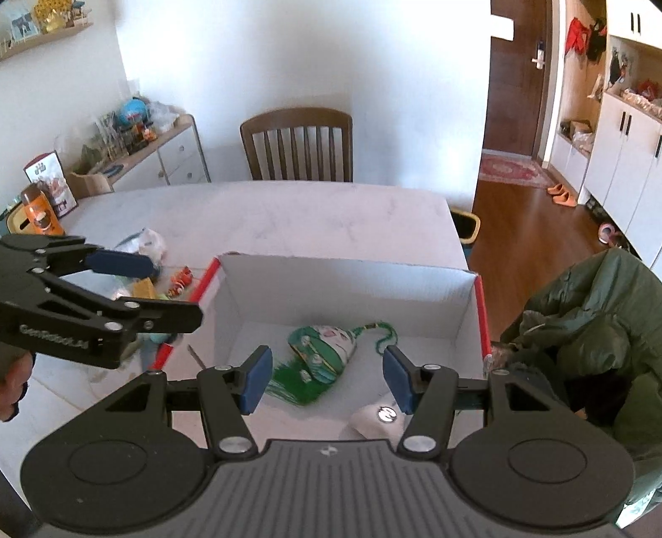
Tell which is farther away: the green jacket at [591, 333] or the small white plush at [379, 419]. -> green jacket
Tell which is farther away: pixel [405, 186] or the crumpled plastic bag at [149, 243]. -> pixel [405, 186]
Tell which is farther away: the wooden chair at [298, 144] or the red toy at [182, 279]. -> wooden chair
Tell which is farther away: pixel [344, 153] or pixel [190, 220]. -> pixel [344, 153]
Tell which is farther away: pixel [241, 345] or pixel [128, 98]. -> pixel [128, 98]
